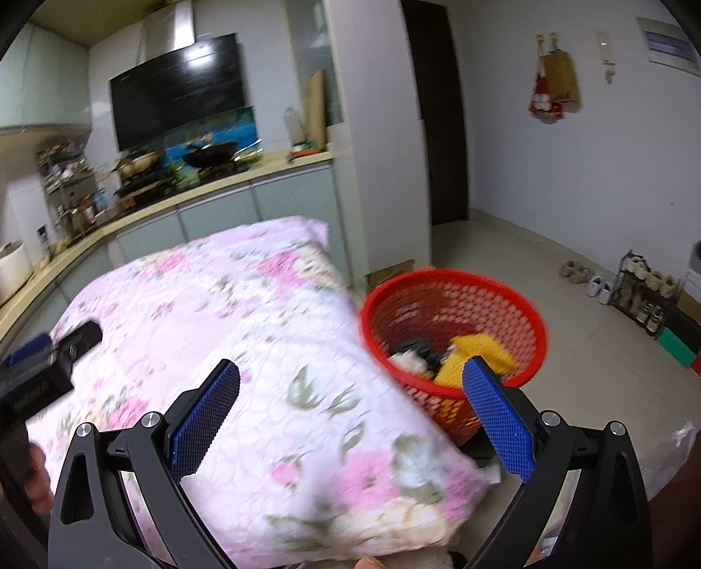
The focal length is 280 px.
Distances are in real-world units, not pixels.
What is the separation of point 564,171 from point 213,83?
2.200m

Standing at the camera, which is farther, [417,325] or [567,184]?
[567,184]

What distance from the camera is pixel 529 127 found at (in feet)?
4.556

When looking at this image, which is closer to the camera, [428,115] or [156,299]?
[156,299]

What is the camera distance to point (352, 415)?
18.1 centimetres

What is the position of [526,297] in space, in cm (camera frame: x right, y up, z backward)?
(94.4, -6.7, -127.8)

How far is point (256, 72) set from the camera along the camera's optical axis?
4.141 ft

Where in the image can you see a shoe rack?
[645,291]

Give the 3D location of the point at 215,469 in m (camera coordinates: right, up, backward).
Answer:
(-0.094, -0.129, -0.146)

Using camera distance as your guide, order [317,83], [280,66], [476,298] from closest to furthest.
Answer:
[476,298]
[317,83]
[280,66]

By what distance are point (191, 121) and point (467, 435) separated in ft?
5.861

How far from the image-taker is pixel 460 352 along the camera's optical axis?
29.3 centimetres

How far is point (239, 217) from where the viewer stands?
1.154 m

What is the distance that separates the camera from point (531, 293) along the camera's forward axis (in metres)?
1.291

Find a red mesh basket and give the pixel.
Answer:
(453, 314)

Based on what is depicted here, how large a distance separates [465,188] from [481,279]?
2224 mm

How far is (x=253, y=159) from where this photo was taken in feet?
4.908

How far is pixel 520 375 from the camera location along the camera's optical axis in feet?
0.644

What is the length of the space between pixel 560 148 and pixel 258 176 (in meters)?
1.791
